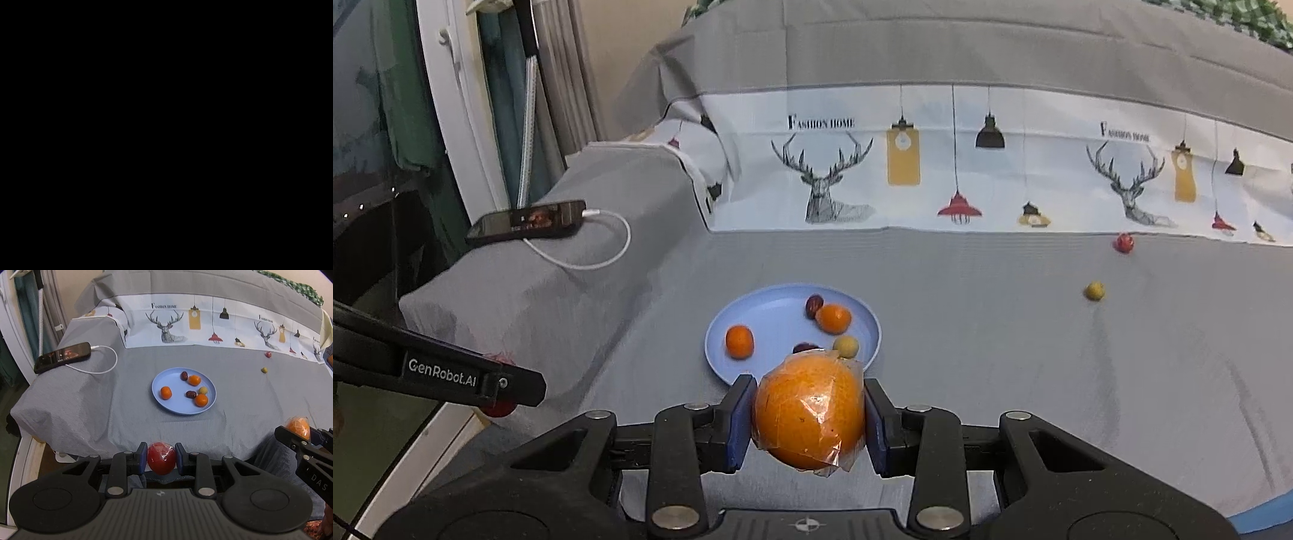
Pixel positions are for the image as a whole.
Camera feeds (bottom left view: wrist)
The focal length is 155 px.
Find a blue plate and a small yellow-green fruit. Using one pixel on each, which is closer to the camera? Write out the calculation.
Blue plate: pixel (166, 406), depth ≈ 43.7 cm
Small yellow-green fruit: pixel (264, 369), depth ≈ 55.4 cm
Compare the depths: 43.7 < 55.4
Closer: blue plate
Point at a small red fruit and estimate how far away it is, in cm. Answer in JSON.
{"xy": [268, 354], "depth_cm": 62.2}
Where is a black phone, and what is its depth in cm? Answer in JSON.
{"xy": [62, 357], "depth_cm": 31.4}
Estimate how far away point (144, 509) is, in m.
0.049
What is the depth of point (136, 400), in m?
0.456
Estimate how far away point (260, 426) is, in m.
0.399
